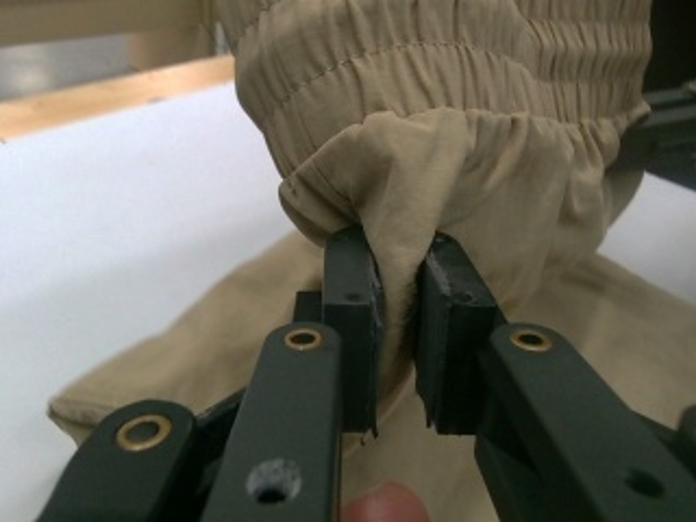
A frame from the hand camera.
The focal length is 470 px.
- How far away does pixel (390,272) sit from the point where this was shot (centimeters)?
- 9 cm
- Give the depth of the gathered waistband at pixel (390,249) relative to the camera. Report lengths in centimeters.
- 9 cm
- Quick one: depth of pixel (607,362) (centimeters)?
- 24 cm
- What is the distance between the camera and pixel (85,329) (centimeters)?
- 22 cm
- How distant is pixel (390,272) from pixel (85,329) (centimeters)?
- 18 cm
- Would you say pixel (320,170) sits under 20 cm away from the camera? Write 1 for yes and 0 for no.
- 1
